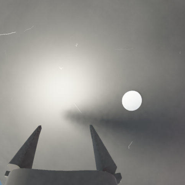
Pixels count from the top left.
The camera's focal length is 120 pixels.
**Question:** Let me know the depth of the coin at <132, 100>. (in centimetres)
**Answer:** 14.6 centimetres

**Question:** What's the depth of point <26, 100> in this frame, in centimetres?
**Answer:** 17.4 centimetres

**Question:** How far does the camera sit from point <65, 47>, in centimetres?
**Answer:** 14.9 centimetres

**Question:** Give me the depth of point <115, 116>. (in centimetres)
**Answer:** 15.6 centimetres

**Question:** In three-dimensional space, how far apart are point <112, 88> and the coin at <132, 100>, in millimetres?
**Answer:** 29 millimetres

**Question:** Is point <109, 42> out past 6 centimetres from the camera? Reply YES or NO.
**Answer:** YES

